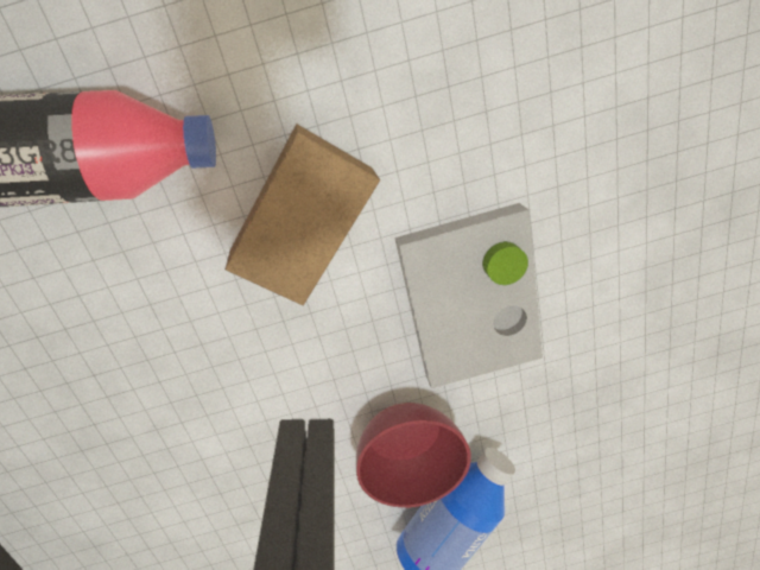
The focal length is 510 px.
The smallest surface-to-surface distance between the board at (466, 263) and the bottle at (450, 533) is 7.7 centimeters.
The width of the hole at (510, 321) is 2.7 centimeters.
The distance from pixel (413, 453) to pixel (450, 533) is 7.3 centimeters.
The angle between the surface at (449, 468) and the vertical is 14°.
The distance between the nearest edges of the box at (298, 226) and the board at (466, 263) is 4.2 centimeters.
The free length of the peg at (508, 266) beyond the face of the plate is 1.1 centimeters.
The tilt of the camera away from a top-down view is 28°.
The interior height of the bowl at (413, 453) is 3.8 centimeters.
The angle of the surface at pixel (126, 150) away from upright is 61°.
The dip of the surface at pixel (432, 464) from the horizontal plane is 63°.
